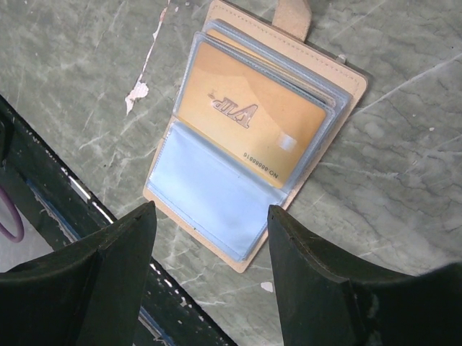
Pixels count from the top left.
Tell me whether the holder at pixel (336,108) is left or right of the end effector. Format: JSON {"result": "right"}
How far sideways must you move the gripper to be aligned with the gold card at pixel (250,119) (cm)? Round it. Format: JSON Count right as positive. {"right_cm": 2}
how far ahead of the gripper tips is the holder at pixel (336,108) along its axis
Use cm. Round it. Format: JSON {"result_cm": 5}
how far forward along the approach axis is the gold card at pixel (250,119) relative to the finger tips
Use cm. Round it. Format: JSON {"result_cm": 6}
